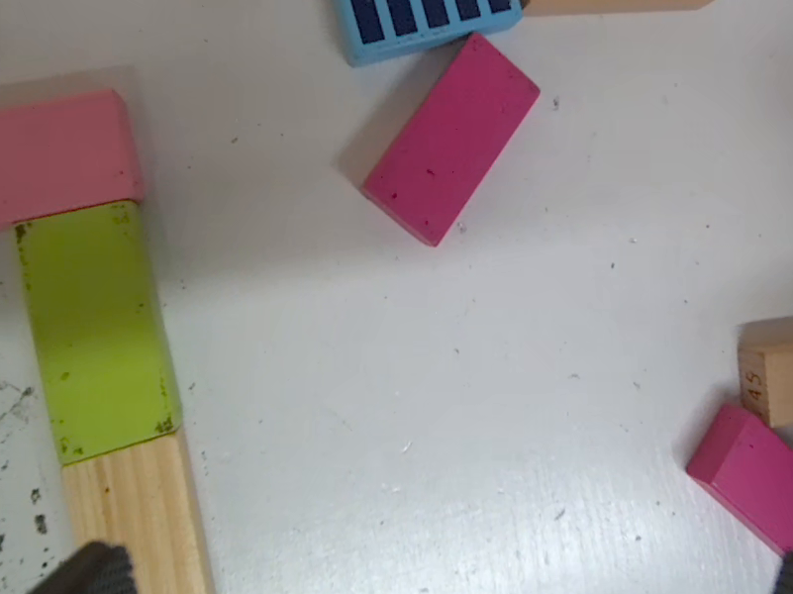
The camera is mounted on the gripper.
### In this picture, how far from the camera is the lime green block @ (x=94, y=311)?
17.4 cm

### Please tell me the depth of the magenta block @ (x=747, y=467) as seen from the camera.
22.4 cm

